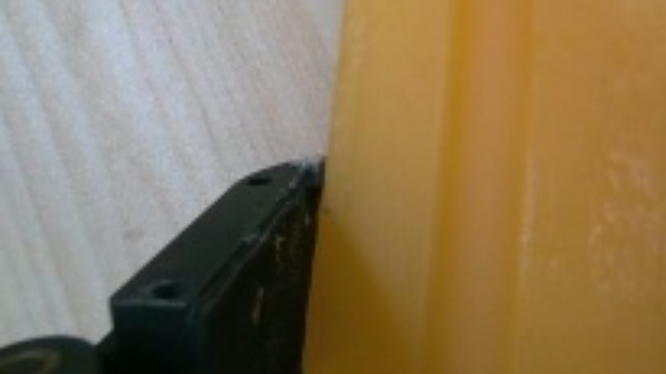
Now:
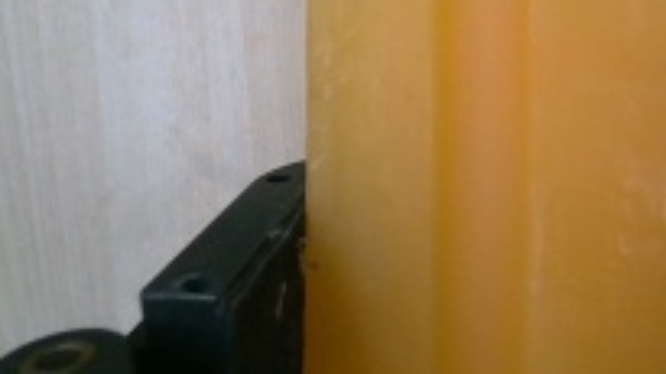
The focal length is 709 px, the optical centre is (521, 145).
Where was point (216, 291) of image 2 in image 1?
on the gripper
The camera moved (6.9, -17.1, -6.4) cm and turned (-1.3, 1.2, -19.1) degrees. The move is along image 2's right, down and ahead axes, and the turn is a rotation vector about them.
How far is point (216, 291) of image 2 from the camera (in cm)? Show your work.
Same point in image 1: it moves with the camera, so can't triangulate
Depth ≈ 6.5 cm
